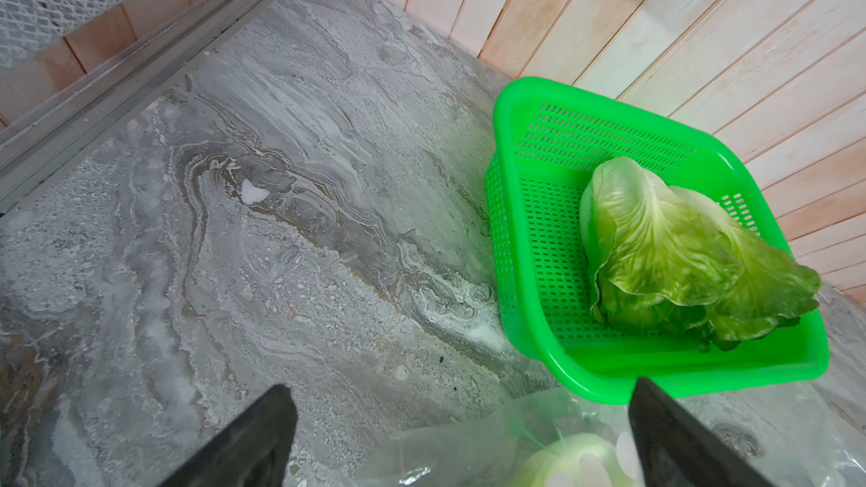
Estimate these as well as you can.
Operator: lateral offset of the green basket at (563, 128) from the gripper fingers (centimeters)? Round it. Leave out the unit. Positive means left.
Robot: -11
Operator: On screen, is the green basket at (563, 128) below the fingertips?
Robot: no
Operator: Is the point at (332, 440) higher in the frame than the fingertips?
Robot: no
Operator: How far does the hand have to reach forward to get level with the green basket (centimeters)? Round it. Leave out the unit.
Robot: 29
